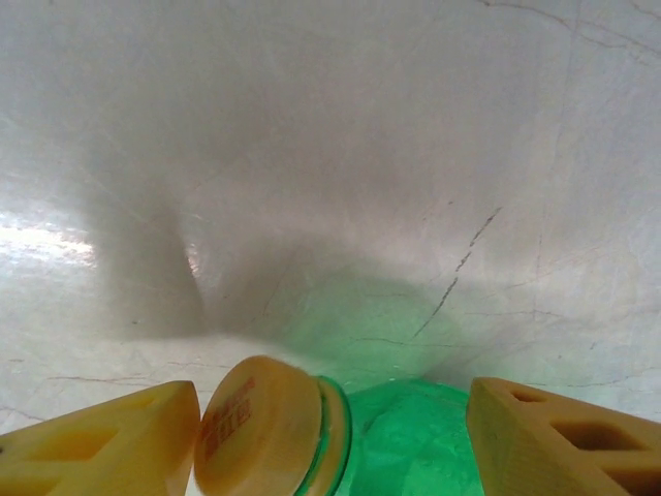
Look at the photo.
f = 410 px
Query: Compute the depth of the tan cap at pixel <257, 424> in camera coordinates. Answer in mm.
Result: 76 mm
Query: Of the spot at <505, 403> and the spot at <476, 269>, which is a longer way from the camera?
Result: The spot at <476, 269>
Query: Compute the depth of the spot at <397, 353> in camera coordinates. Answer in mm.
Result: 125 mm
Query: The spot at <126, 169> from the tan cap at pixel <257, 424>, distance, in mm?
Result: 55 mm
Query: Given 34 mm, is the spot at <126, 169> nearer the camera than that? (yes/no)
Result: No
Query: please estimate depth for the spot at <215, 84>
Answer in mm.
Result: 74 mm
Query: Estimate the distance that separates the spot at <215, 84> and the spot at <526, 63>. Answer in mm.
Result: 65 mm
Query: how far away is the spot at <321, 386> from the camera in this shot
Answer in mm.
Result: 85 mm
